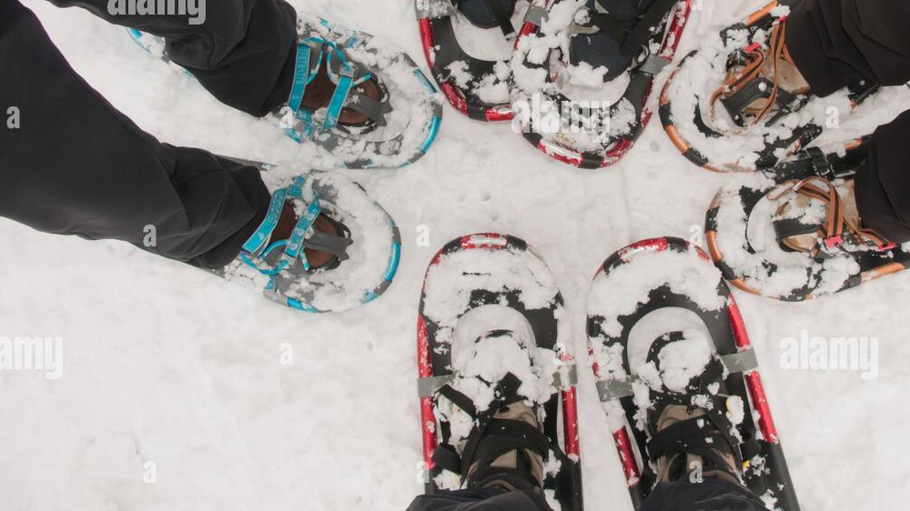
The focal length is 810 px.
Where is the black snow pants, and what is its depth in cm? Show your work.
Pixel: (655, 502)
Endpoints: (410, 505), (754, 498)
Span in the image = √((754 - 410)² + (505 - 498)²) = 344 px
Real span ≈ 39.8 cm
Distance from the camera = focal length × real span / span in the image = 810 × 39.8 / 344 = 93.7 cm
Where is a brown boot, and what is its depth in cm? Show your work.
Pixel: (702, 460)
Endpoints: (658, 420), (739, 482)
Span in the image = √((739 - 658)² + (482 - 420)²) = 102 px
Real span ≈ 13.8 cm
Distance from the camera = focal length × real span / span in the image = 810 × 13.8 / 102 = 109.6 cm
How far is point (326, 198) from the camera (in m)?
1.25
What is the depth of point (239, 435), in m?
1.29
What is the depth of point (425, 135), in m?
1.26
